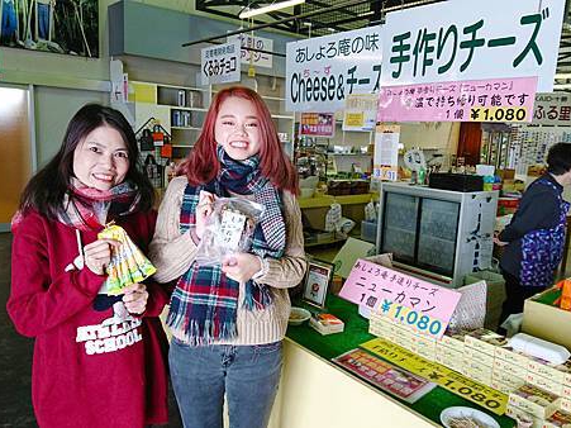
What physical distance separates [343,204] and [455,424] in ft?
18.0

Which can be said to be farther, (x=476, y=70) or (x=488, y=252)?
(x=488, y=252)

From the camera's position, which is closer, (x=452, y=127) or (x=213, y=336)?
(x=213, y=336)

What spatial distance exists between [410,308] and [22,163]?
295 inches

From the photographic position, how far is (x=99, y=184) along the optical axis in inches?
50.6

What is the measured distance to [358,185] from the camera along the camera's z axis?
699cm

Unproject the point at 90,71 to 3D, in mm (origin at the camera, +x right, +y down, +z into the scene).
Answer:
(-3346, -2444, 7706)

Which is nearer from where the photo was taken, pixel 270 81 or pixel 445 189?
pixel 445 189

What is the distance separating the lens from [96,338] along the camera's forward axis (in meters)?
1.30

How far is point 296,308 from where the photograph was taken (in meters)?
2.01

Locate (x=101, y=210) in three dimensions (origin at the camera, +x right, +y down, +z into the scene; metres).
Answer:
(-0.54, -0.01, 1.32)

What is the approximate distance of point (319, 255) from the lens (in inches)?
239

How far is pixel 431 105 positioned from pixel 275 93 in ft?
27.0

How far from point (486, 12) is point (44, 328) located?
204 centimetres

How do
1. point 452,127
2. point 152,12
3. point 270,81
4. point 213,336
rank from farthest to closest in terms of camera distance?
point 452,127
point 270,81
point 152,12
point 213,336

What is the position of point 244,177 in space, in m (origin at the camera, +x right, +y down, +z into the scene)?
(-0.12, -0.10, 1.29)

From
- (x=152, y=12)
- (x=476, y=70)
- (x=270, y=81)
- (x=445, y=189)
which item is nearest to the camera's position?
(x=476, y=70)

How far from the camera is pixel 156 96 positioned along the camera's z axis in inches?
313

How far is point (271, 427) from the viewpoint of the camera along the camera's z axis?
1.89 m

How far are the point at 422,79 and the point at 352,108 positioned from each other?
4.02 ft

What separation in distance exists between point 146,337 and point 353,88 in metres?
1.98

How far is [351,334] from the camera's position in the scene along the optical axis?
5.98 feet

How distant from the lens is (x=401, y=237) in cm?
409
